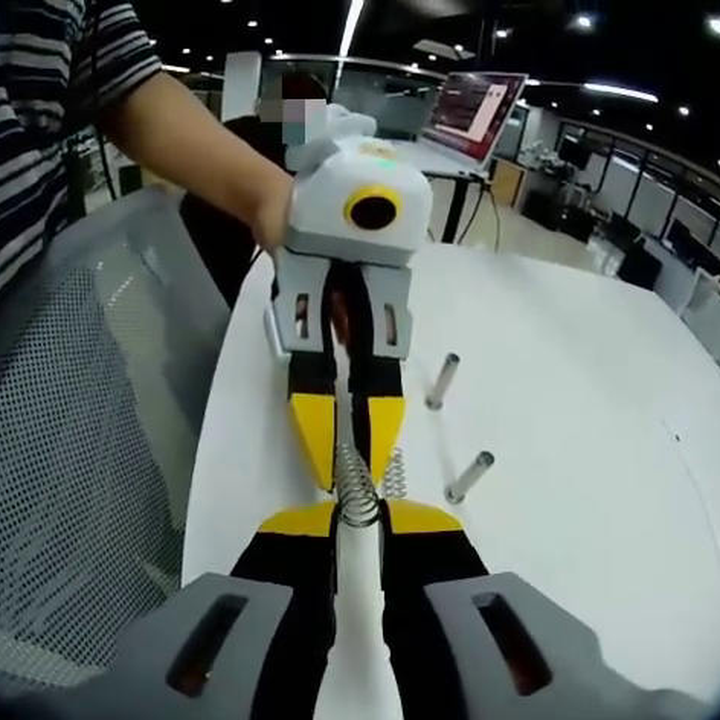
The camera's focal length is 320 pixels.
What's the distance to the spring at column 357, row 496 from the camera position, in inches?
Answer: 5.0
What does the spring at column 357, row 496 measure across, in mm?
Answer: 16
